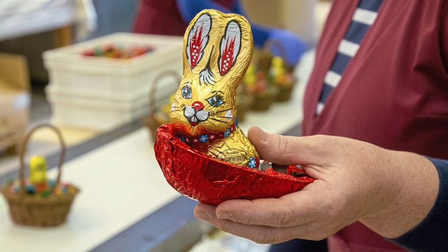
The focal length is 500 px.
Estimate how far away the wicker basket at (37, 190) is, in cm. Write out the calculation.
Edge pixels: (40, 123), (40, 227)
Real size ≈ 20.1 cm
Size in the image = 227 - 123 = 104 px
Distance from the camera = focal length · real size / size in the image = 500 · 20.1 / 104 = 96.6 cm
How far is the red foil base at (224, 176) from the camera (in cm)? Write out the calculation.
Edge pixels: (156, 130), (309, 183)
Real size ≈ 14.7 cm
Size in the image = √((309 - 156)² + (183 - 130)²) = 162 px
Distance from the camera = focal length · real size / size in the image = 500 · 14.7 / 162 = 45.4 cm
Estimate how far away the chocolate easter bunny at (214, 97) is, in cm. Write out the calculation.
Edge pixels: (207, 8), (215, 159)
Real size ≈ 14.2 cm
Size in the image = √((215 - 207)² + (159 - 8)²) = 151 px
Distance from the camera = focal length · real size / size in the image = 500 · 14.2 / 151 = 47.0 cm
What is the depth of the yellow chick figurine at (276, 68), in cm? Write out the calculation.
Edge pixels: (275, 56), (275, 78)
Real size ≈ 8.4 cm
Size in the image = 78 - 56 = 22 px
Distance from the camera = focal length · real size / size in the image = 500 · 8.4 / 22 = 190.9 cm
